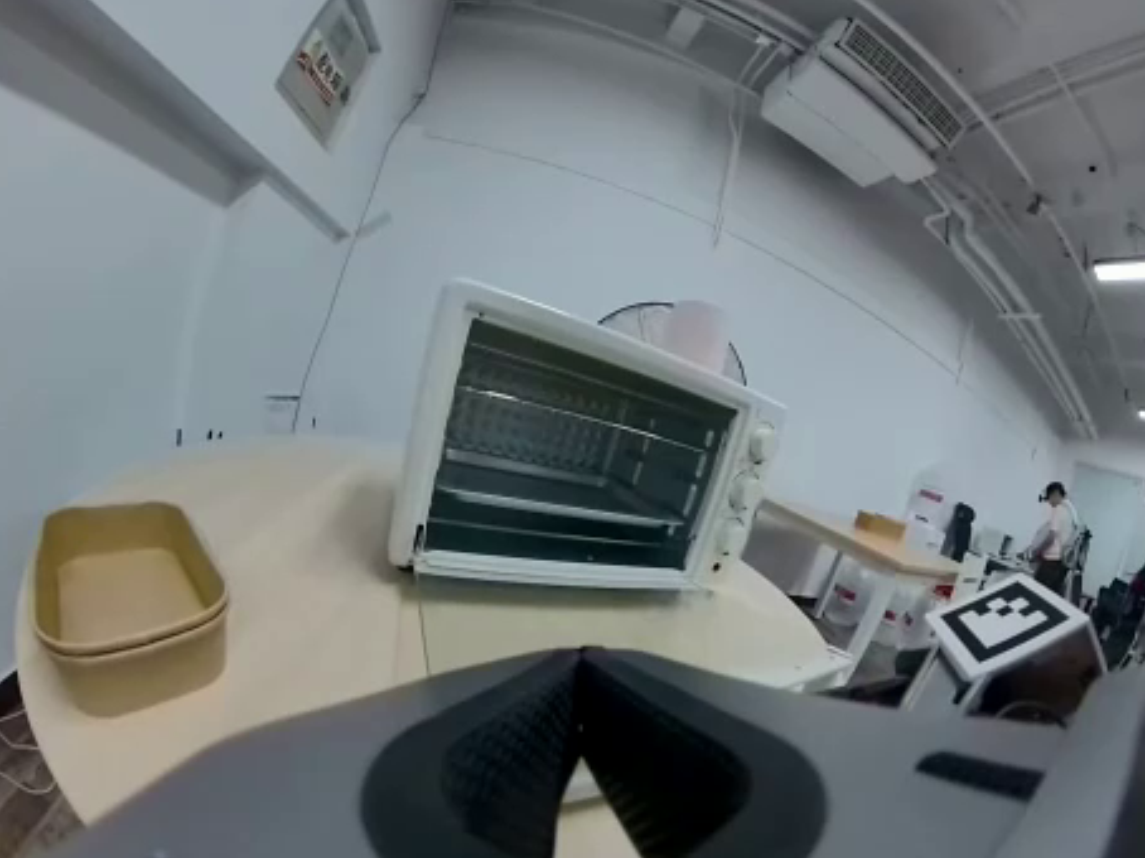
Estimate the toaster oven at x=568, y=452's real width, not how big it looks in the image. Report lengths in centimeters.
roughly 25.4 cm
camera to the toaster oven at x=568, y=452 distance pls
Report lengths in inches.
24.3 in.
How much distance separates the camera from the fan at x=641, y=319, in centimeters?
140.4 cm or so.
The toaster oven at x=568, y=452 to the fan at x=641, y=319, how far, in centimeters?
Looks like 100.5 cm.
